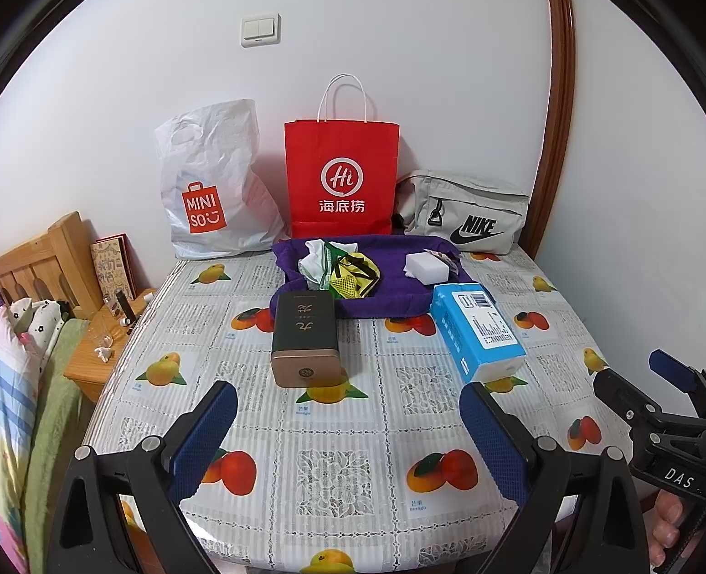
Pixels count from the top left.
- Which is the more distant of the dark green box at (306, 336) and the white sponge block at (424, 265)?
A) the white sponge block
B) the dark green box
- A
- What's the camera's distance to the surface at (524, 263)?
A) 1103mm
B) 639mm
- B
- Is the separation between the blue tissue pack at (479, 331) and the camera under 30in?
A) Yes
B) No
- A
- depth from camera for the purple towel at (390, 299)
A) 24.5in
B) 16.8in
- B
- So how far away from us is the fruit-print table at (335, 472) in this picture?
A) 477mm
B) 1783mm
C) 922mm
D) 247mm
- D
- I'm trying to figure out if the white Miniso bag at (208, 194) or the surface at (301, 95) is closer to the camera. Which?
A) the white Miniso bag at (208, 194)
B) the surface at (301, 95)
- A
